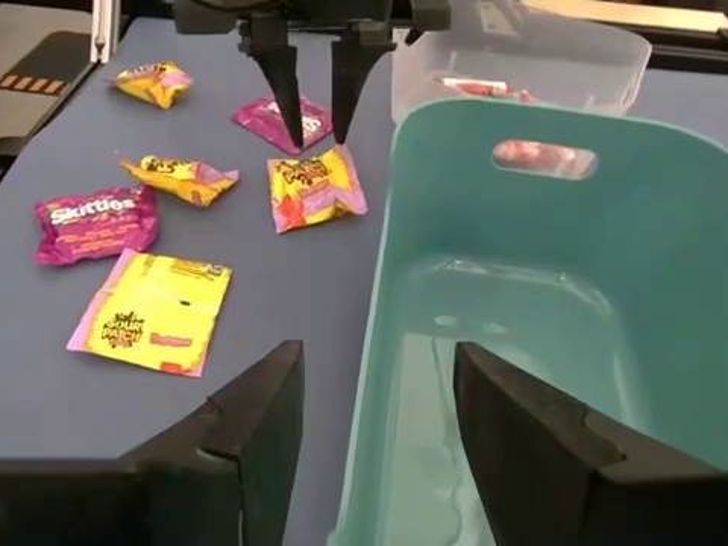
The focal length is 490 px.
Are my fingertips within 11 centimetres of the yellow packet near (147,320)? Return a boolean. false
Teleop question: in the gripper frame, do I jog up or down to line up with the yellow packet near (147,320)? down
